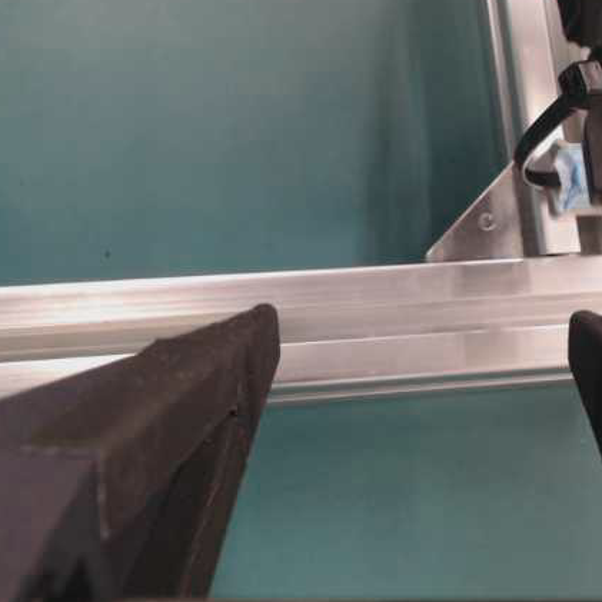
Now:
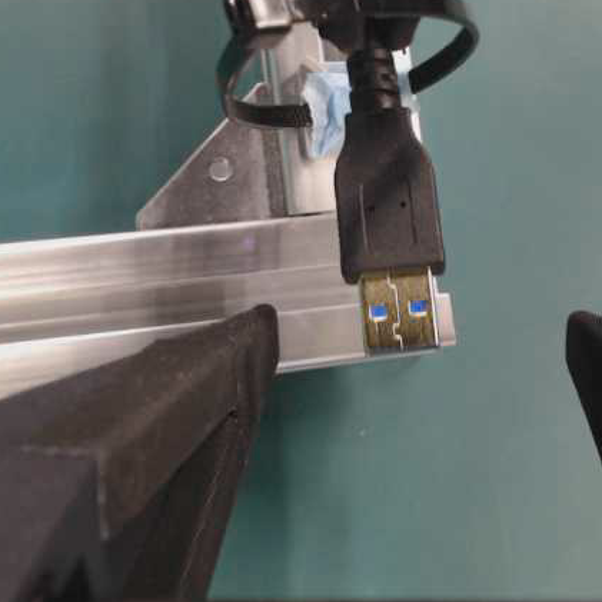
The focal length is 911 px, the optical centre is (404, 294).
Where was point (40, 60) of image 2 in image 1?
[337, 146]
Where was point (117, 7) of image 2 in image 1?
[393, 109]
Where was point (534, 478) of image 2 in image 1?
out of view
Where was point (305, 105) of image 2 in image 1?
[555, 172]
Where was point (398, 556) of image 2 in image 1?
out of view
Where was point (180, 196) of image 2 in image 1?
[458, 240]
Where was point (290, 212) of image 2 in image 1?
[541, 253]
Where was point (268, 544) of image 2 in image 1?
[509, 526]
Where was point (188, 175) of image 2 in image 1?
[463, 225]
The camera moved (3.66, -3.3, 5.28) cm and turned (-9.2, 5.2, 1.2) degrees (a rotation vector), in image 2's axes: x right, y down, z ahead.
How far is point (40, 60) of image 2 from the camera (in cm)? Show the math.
In image 1: (337, 146)
Lens distortion: small
Without the rotation = (337, 146) rotated by (9.2, -5.2, -1.2) degrees = (244, -10)
Parallax in x = 244 - 40 = 204 px
Pixels from centre = 244 - 404 = -160 px
Depth = (focal length × move right - pixels from centre × move ahead) / parallax = (911 × 3.66 - (-160) × 5.28) / 204 = (3334.26 - (-844.8)) / 204 = 4179.06 / 204 = 20.5 cm
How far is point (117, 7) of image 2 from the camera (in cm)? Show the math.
In image 1: (393, 109)
Lens distortion: small
Without the rotation = (393, 109) rotated by (9.2, -5.2, -1.2) degrees = (302, -50)
Parallax in x = 302 - 117 = 185 px
Pixels from centre = 302 - 404 = -102 px
Depth = (focal length × move right - pixels from centre × move ahead) / parallax = (911 × 3.66 - (-102) × 5.28) / 185 = (3334.26 - (-538.56)) / 185 = 3872.82 / 185 = 20.9 cm
